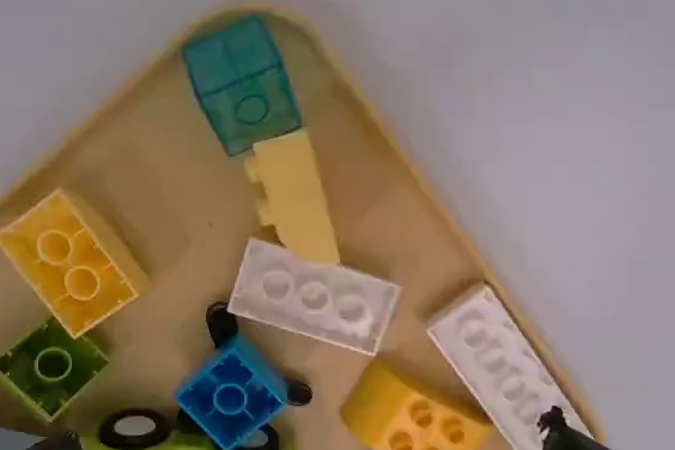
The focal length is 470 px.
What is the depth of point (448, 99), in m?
0.194
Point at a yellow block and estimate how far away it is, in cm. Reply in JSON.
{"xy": [75, 261], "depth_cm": 17.7}
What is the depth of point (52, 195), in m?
0.169
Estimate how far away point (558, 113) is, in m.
0.197
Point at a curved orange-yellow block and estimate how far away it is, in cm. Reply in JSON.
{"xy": [415, 420], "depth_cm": 19.9}
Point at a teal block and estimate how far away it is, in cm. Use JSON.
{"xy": [243, 81], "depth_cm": 16.2}
